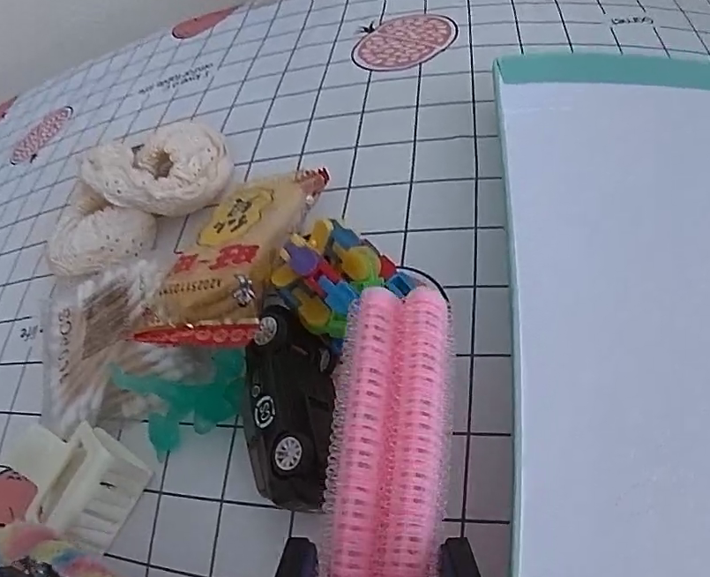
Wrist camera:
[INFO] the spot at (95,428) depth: 7.7 inches
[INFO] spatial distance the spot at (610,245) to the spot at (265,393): 5.5 inches
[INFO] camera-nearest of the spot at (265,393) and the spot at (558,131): the spot at (265,393)
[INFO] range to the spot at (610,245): 7.7 inches
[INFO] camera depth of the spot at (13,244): 13.1 inches
